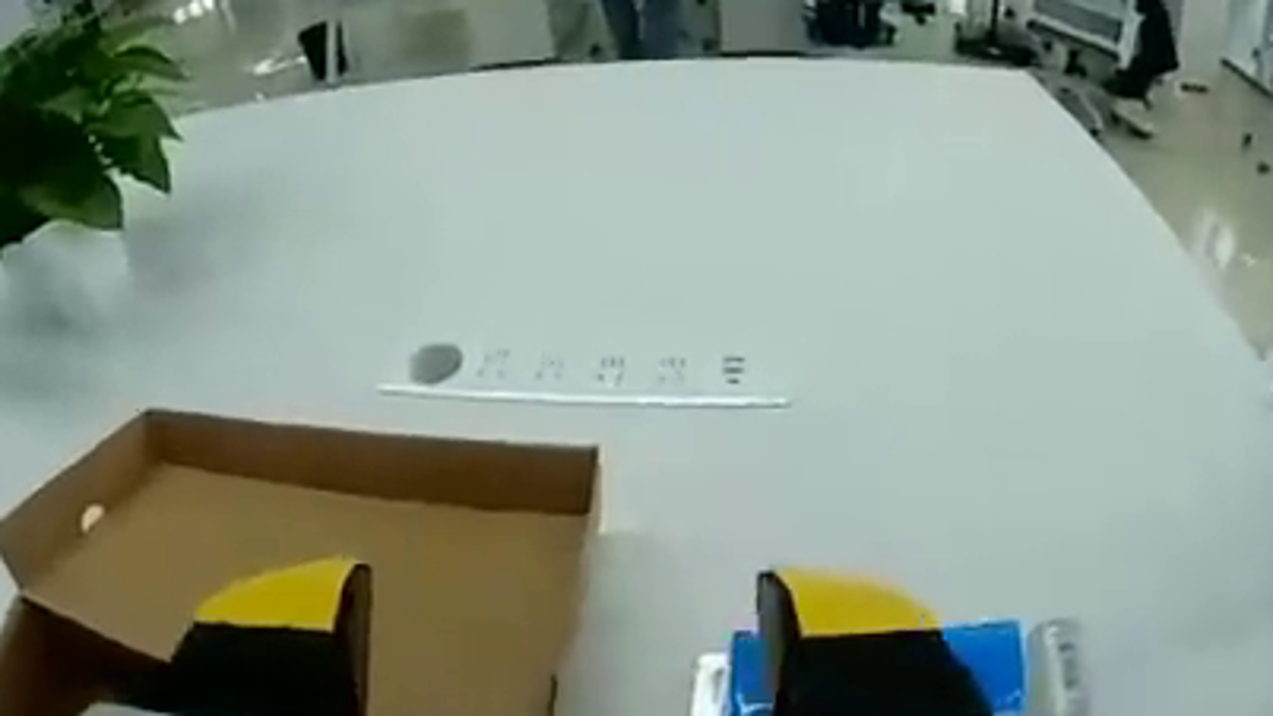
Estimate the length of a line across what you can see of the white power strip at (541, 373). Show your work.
Real size ≈ 26.6 cm
Endpoints: (401, 368), (774, 383)
Apparent size = sqrt((774 - 401)^2 + (383 - 368)^2) = 373 px
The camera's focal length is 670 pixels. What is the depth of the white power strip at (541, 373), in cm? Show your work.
Distance from the camera = focal length * real size / apparent size = 670 * 26.6 / 373 = 47.8 cm
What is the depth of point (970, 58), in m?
2.579
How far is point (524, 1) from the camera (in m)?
2.956
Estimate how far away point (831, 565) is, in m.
0.310
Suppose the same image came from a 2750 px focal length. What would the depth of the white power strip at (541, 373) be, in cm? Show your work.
Distance from the camera = focal length * real size / apparent size = 2750 * 26.6 / 373 = 196.1 cm
